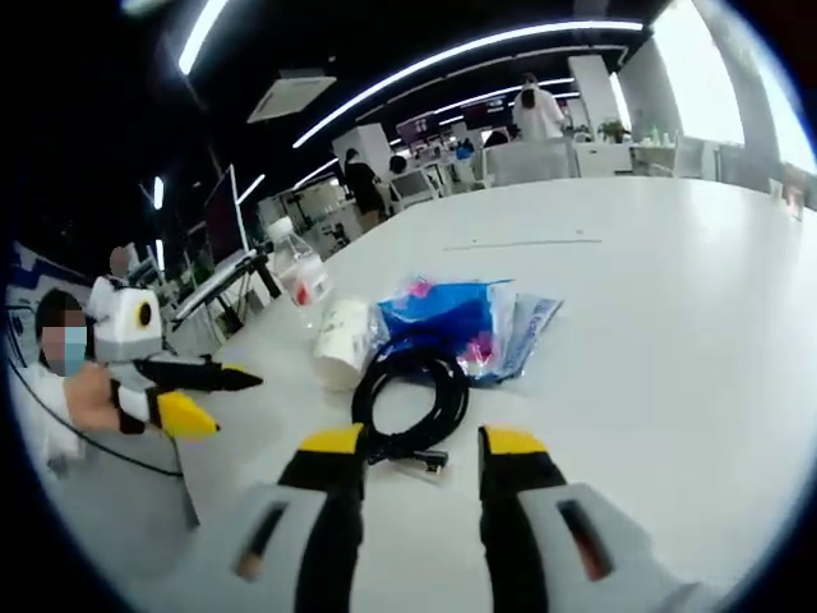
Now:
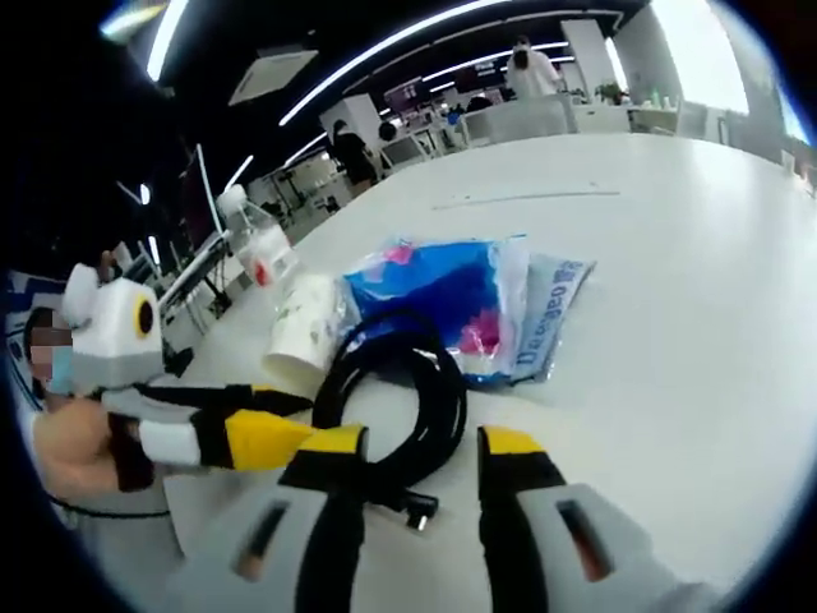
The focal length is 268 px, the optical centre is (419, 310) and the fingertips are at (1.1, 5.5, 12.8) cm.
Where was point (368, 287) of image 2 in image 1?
[396, 313]
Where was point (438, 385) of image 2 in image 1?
[449, 383]
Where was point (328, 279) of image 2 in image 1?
[365, 304]
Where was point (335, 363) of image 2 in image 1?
[368, 369]
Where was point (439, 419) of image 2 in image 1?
[448, 405]
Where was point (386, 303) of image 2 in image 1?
[410, 324]
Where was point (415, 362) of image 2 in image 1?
[435, 368]
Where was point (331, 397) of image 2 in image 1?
[363, 396]
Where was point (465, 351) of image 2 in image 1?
[467, 360]
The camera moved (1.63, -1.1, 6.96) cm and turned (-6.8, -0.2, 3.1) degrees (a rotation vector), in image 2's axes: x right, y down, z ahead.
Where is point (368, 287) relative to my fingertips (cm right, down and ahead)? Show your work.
Same point in image 1: (396, 313)
Lens distortion: small
Without the rotation = (396, 313) rotated by (6.8, 0.2, -3.1) degrees = (396, 282)
Disparity in x = 396 - 368 = 28 px
Pixels from centre = 396 - 419 = -23 px
Depth = (focal length × move right - pixels from centre × move ahead) / disparity = (268 × 1.63 - (-23) × 6.96) / 28 = (436.84 - (-160.08)) / 28 = 596.92 / 28 = 21.3 cm
Right of the camera = (x - centre x) × depth / focal length = (368 - 419) × 21.3 / 268 = -4.1 cm
Down from the camera = (y - centre y) × depth / focal length = (287 - 310) × 21.3 / 268 = -1.8 cm
From the fingertips = (right, down, depth) - fingertips = (-4.1, -1.8, 21.3) - (1.1, 5.5, 12.8) = (-5.2, -7.3, 8.5) cm
Between the fingers? no
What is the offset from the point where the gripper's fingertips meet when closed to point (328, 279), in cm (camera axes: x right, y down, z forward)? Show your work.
Same point in image 1: (365, 304)
Lens distortion: too large to triangulate
Depth by eye ≈ 21.8 cm
Right of the camera ≈ -7.7 cm
Down from the camera ≈ -2.7 cm
From the fingertips = (right, down, depth) - fingertips = (-7.7, -2.7, 21.8) - (1.1, 5.5, 12.8) = (-8.8, -8.2, 9.0) cm
Between the fingers? no
